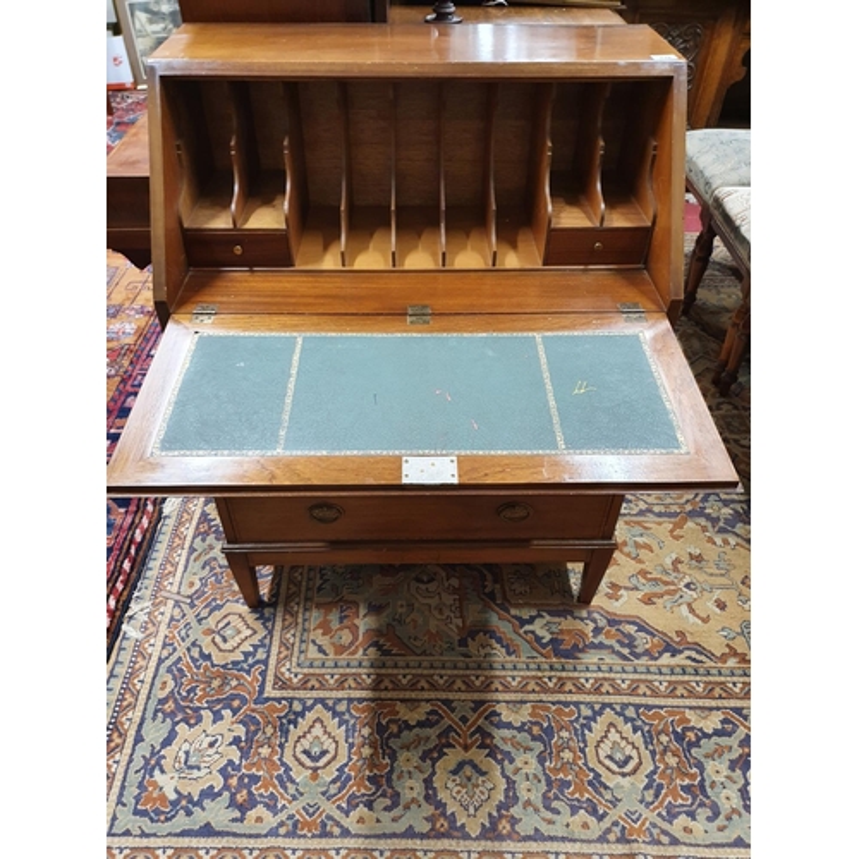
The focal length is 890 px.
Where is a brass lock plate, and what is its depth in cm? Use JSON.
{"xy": [430, 469], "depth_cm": 106.1}
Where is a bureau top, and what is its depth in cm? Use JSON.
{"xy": [411, 50], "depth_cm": 124.2}
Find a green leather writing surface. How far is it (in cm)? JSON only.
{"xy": [418, 395], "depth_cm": 114.7}
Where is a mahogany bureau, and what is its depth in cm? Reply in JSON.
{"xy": [416, 292], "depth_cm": 128.6}
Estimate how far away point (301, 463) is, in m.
1.070
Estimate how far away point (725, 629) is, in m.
1.527
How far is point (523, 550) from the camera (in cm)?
135.3
